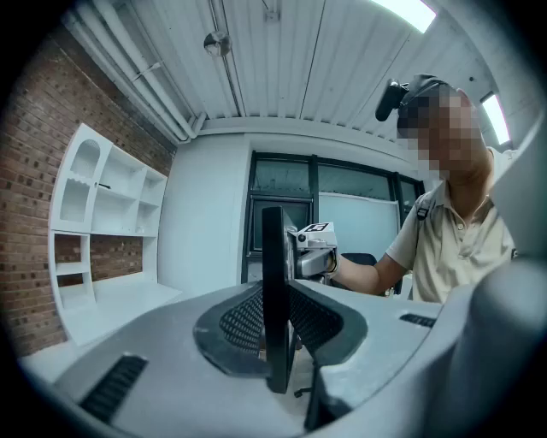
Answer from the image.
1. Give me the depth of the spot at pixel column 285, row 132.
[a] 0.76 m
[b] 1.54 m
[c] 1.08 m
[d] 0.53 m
b
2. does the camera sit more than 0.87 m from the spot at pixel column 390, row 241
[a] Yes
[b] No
a
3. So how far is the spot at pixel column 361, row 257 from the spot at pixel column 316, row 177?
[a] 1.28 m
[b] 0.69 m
a
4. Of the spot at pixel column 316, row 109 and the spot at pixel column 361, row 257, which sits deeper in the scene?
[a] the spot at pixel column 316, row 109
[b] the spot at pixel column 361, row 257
a
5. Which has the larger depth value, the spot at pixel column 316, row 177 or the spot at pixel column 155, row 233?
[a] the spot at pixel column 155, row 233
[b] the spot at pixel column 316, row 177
b
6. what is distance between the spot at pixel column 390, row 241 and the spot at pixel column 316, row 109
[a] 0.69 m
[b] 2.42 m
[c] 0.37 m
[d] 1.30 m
b
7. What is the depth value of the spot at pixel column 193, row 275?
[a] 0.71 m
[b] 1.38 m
b
